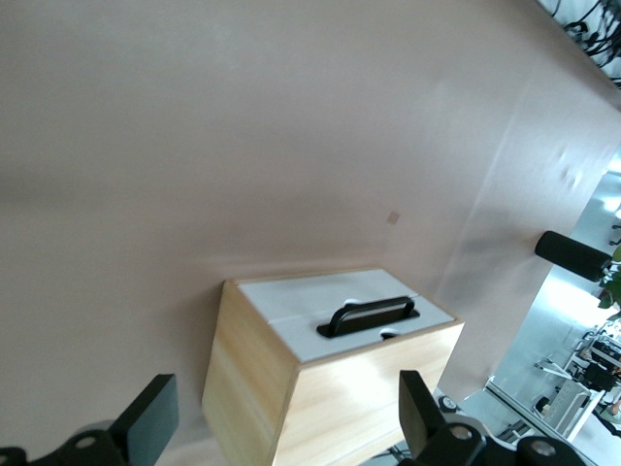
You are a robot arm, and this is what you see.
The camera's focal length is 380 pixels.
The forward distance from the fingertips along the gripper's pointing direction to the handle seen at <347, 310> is 35.2 cm.
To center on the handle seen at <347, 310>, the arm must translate right.
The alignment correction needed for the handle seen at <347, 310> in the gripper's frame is 5.7 cm to the right and 7.0 cm down.
